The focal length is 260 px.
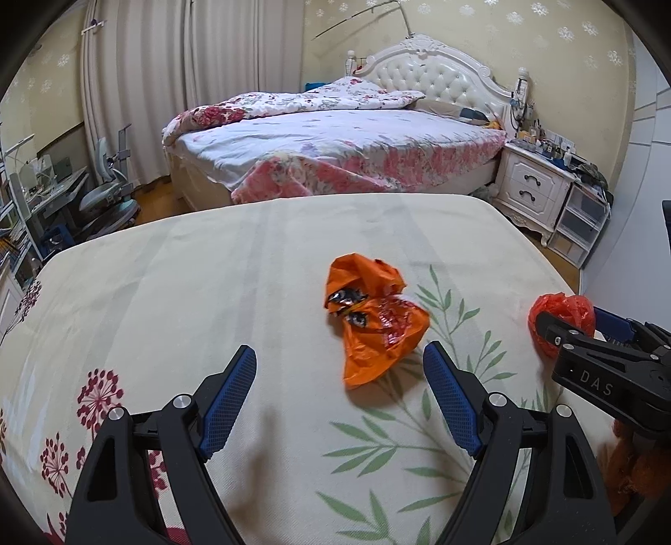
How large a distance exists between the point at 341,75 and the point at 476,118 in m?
1.85

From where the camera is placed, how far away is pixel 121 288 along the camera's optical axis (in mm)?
188

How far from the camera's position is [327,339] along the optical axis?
0.16 metres

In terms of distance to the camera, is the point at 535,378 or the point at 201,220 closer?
the point at 535,378

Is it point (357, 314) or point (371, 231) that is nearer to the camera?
point (357, 314)

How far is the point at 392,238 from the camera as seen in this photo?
24.4 centimetres

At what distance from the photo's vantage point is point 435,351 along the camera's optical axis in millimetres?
105

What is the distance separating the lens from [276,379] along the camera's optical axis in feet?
0.46

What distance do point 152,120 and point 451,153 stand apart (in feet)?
8.43

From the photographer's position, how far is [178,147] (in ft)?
3.24

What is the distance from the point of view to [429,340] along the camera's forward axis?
161 millimetres

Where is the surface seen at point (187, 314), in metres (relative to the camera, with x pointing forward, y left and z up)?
(0.172, 0.117, -0.025)

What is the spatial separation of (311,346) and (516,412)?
0.405 ft

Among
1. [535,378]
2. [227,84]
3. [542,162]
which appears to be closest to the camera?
[535,378]

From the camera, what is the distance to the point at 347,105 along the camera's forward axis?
1.25 m

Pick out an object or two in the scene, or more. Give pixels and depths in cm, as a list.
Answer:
- orange crumpled bag (373,318): 13.8 cm

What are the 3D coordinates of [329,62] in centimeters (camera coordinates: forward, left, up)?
(226.8, 11.6, 265.6)

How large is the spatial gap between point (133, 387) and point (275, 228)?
19.9 centimetres
